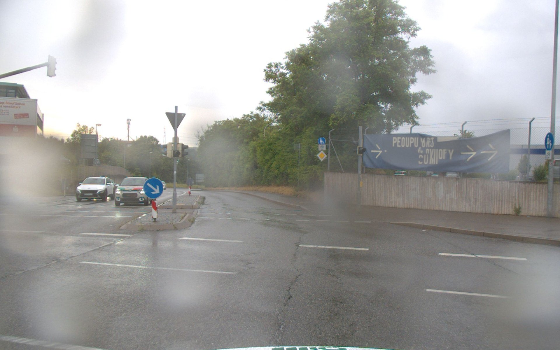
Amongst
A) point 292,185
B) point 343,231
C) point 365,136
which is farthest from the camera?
point 292,185

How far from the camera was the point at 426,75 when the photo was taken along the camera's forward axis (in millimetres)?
27204

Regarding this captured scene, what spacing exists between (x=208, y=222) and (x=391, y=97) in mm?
15303

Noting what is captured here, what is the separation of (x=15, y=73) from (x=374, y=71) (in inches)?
674

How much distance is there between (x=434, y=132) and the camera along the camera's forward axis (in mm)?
19406

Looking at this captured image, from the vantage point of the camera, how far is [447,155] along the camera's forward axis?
61.7 ft

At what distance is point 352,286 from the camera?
665 cm

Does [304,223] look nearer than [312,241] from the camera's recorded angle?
No

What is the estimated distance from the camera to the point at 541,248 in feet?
33.4

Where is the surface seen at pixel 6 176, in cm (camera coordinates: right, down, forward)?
(-2392, 35, 4046)

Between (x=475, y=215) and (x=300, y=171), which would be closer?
(x=475, y=215)

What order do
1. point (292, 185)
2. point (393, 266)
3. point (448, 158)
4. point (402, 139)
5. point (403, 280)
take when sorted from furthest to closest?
point (292, 185) → point (402, 139) → point (448, 158) → point (393, 266) → point (403, 280)

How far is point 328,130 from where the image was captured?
2922 centimetres

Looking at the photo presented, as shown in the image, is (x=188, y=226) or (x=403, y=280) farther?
(x=188, y=226)

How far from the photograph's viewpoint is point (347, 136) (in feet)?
89.6

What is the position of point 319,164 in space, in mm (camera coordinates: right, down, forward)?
(2151, -473, 29367)

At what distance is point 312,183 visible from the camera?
100ft

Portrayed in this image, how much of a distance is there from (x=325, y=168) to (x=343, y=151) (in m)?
2.37

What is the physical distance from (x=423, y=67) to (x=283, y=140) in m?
23.1

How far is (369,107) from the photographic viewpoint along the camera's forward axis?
2480 centimetres

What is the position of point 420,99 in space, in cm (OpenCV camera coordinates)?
(728, -370, 2524)

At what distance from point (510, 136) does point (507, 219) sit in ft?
11.2

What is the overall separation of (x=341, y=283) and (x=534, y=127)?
500 inches
